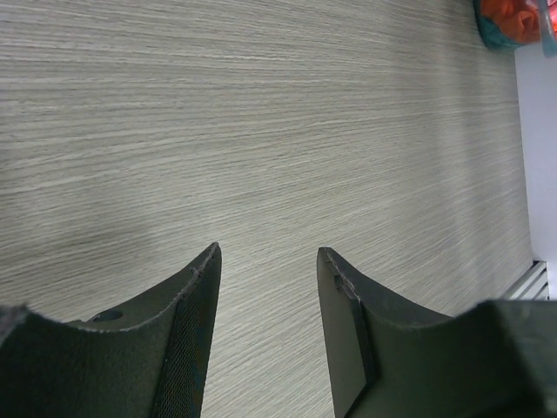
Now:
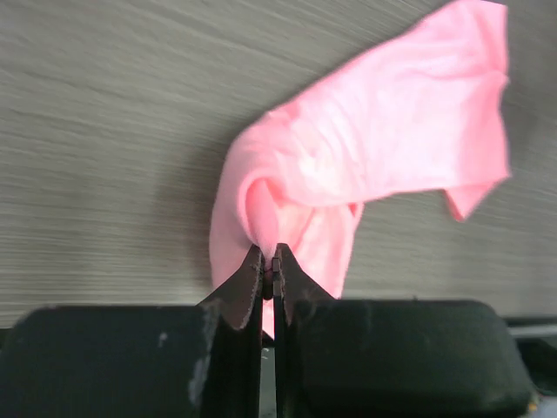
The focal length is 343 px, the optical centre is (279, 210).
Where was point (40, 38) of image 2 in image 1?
out of view
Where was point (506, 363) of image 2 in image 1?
on the gripper
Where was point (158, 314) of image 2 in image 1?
on the gripper
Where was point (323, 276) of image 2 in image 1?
out of view
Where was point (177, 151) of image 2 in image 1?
out of view
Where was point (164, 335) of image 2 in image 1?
on the gripper
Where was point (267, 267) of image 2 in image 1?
on the gripper
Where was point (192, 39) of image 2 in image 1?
out of view
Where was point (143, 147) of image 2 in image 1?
out of view
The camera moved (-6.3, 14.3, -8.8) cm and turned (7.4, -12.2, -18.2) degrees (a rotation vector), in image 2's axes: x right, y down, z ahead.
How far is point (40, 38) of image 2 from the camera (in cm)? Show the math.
Same point in image 1: out of view, so can't triangulate
Depth by eye ≈ 21.3 cm
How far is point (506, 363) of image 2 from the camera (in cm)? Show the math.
Same point in image 1: it moves with the camera, so can't triangulate
Depth by eye ≈ 3.1 cm
